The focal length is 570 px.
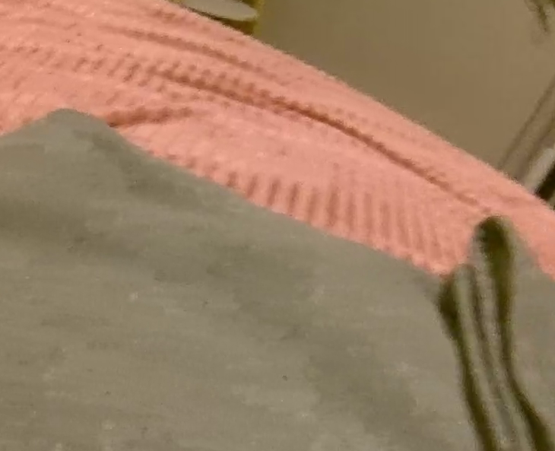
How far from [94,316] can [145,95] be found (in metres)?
0.243

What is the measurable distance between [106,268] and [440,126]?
1.896 m

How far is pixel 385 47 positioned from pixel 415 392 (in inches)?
73.86

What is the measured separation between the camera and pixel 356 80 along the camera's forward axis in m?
2.017

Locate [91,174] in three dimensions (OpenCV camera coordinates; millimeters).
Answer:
(-87, -26, 260)

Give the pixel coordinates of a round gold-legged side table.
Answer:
(201, 5)

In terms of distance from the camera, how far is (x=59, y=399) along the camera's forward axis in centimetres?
17.5

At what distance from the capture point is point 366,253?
0.979 ft

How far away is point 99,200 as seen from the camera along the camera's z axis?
0.252 m

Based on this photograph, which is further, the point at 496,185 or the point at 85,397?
the point at 496,185

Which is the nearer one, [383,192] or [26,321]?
[26,321]

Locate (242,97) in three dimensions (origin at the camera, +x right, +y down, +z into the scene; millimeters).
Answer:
(-29, -108, 472)

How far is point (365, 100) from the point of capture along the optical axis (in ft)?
1.964

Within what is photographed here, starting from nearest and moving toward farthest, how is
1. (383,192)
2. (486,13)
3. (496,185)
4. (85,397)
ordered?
(85,397)
(383,192)
(496,185)
(486,13)

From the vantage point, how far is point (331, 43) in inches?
78.70

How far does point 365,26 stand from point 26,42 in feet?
5.576

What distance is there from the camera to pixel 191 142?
0.375 metres

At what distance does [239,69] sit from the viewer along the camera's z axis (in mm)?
521

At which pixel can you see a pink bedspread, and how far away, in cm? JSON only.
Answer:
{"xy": [4, 37], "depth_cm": 41.0}
